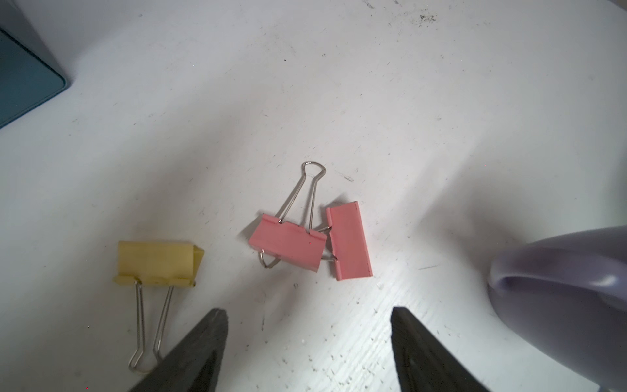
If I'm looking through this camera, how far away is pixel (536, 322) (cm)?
13.4 cm
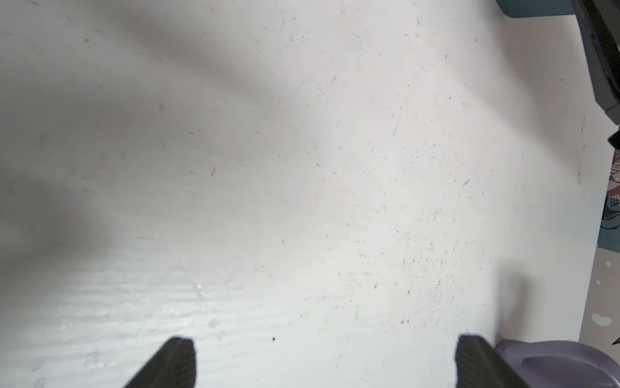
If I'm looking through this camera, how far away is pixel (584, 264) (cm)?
57.1 cm
